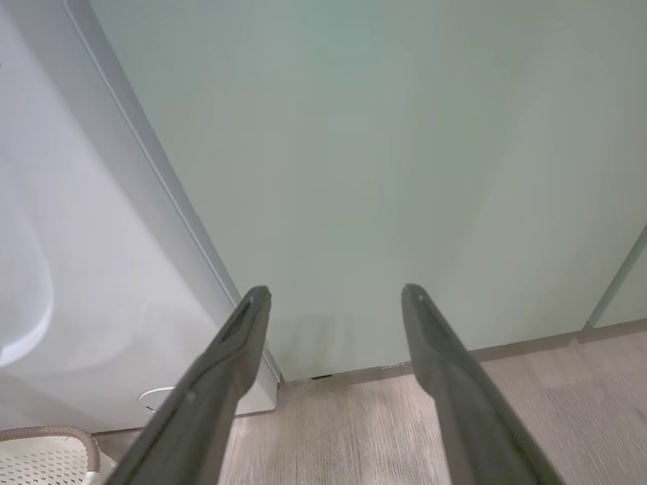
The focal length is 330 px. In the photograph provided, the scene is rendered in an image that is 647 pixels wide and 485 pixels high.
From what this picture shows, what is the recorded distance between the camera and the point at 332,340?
406mm

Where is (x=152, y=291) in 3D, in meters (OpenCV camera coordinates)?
(-0.157, 0.046, 0.306)

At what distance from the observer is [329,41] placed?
20.5cm

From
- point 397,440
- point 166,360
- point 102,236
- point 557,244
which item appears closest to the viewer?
point 102,236

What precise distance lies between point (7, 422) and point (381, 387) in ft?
1.896

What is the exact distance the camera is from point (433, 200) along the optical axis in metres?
0.285

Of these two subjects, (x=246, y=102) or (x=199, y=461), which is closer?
(x=199, y=461)

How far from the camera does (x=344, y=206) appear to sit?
0.920ft

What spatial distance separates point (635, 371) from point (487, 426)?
0.639 meters

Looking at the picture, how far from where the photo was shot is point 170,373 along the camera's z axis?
15.83 inches

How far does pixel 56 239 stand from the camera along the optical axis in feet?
0.855

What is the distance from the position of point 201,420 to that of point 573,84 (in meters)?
0.301

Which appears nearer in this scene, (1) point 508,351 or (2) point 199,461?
(2) point 199,461

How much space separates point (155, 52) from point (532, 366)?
0.623 m

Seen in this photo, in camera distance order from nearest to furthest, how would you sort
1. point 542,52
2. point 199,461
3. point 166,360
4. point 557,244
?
point 199,461 → point 542,52 → point 557,244 → point 166,360

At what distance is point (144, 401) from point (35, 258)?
256 millimetres

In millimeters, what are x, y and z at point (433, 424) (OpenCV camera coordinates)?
(166, 275, 468)

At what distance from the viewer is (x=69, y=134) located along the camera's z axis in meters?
0.212

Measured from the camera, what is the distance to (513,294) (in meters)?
0.380

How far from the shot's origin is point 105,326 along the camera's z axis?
0.332 m

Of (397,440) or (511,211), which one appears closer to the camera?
(511,211)

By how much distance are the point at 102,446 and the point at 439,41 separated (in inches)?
27.93

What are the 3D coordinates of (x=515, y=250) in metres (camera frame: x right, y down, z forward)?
(0.200, 0.009, 0.333)
